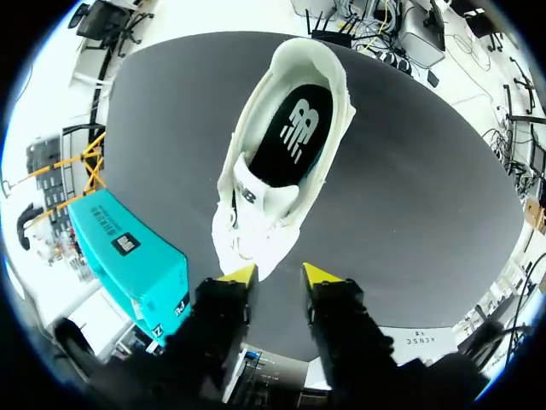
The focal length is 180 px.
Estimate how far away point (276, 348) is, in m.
0.38
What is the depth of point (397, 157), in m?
0.18
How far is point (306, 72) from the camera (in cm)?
10.9
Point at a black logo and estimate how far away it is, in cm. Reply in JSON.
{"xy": [125, 243], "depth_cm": 26.8}
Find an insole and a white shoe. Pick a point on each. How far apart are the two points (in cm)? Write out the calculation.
Insole: pixel (293, 143), depth: about 16.2 cm
White shoe: pixel (299, 111), depth: about 15.0 cm
Offset across the image: about 2.8 cm
Depth offset = 16.2 - 15.0 = 1.2 cm
Straight-line distance = sqrt(offset across the image^2 + depth offset^2) = sqrt(2.8^2 + 1.2^2) = 3.0 cm
